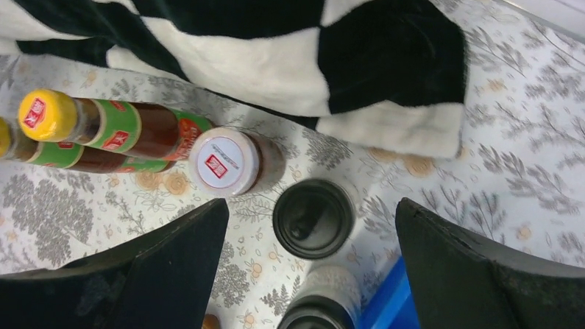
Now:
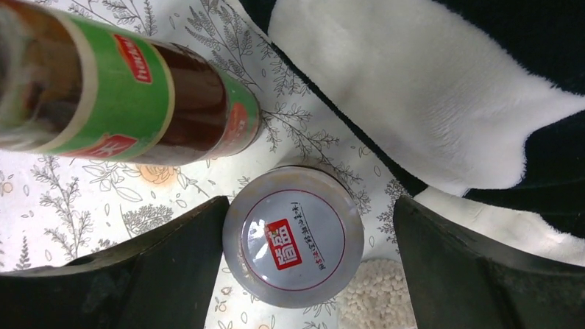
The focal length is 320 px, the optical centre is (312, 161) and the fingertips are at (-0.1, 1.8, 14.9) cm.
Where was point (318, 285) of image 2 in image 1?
[239, 176]
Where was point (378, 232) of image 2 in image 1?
[310, 162]
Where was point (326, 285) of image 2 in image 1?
[242, 175]
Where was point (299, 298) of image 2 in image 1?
[234, 187]
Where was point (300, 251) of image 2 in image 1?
[224, 165]
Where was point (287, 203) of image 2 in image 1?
[209, 146]
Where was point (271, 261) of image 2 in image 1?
[215, 176]
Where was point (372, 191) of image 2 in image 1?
[295, 140]
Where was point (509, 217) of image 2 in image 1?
[377, 113]
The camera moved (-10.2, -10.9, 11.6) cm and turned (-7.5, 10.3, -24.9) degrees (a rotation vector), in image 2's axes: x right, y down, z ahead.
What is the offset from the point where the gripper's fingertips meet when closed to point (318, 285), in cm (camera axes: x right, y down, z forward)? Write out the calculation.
Same point in image 1: (239, 176)
Lens distortion: small
Corrected for the turn = (239, 176) rotated by (7.5, -10.3, 24.9) degrees = (186, 88)
Parallax in y = 88 - 285 = -197 px
Pixels from centre = 88 - 161 = -73 px
Depth = (focal length × move down - pixels from centre × move ahead) / parallax = (320 × (-10.9) - (-73) × 11.6) / (-197) = (-3488 - (-846.8)) / (-197) = -2641.2 / (-197) = 13.4 cm
Right of the camera = (x - centre x) × depth / focal length = (318 - 312) × 13.4 / 320 = 0.3 cm
Down from the camera = (y - centre y) × depth / focal length = (285 - 161) × 13.4 / 320 = 5.2 cm
Offset = (right, down, depth) - fingertips = (0.3, 5.2, 13.4) - (-0.1, 1.8, 14.9) = (0.4, 3.4, -1.5) cm
Between the fingers? maybe
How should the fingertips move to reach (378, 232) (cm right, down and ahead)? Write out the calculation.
Same point in image 1: (310, 162)
Lens distortion: small
Corrected for the turn = (310, 162) rotated by (7.5, -10.3, 24.9) degrees = (262, 107)
Parallax in y = 107 - 232 = -125 px
Pixels from centre = 107 - 161 = -54 px
Depth = (focal length × move down - pixels from centre × move ahead) / parallax = (320 × (-10.9) - (-54) × 11.6) / (-125) = (-3488 - (-626.4)) / (-125) = -2861.6 / (-125) = 22.9 cm
Right of the camera = (x - centre x) × depth / focal length = (378 - 312) × 22.9 / 320 = 4.7 cm
Down from the camera = (y - centre y) × depth / focal length = (232 - 161) × 22.9 / 320 = 5.1 cm
Offset = (right, down, depth) - fingertips = (4.7, 5.1, 22.9) - (-0.1, 1.8, 14.9) = (4.8, 3.3, 8.0) cm
Between the fingers? no
